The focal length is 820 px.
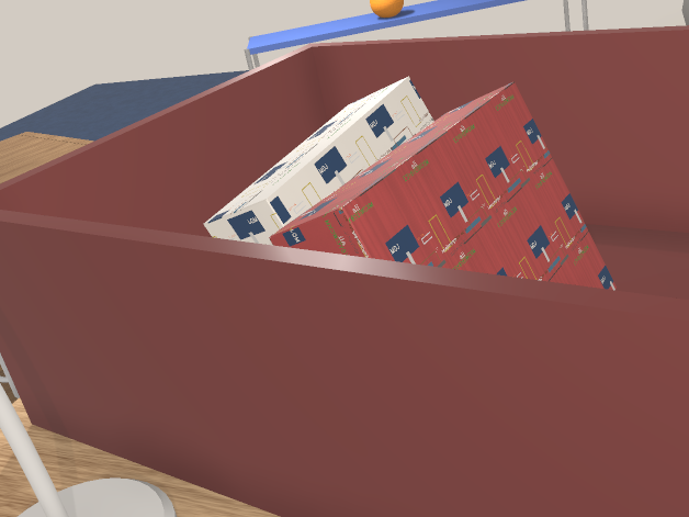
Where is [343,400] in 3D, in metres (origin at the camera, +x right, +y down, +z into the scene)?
(0.000, 0.066, 0.385)

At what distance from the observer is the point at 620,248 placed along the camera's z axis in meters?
0.658

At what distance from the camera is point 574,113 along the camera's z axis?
0.667 metres

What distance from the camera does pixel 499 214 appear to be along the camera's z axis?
19.14 inches

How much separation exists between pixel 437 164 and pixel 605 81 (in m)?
0.257

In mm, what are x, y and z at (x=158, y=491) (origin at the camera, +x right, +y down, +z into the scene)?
(-108, 135, 485)

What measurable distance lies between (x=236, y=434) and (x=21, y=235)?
173 mm

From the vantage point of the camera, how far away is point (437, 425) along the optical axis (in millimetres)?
356

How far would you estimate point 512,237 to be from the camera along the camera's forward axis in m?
0.490

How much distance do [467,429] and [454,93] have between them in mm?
440

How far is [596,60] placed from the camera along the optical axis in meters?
0.636

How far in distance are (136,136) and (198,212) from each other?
90 millimetres

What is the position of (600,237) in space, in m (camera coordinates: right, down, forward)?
(0.217, -0.018, 0.681)

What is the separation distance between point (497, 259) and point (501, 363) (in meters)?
0.163

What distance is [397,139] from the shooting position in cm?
61.5

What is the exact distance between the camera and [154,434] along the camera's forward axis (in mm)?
507

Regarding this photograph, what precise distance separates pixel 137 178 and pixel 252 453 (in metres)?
0.276

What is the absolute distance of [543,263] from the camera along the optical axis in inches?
19.93
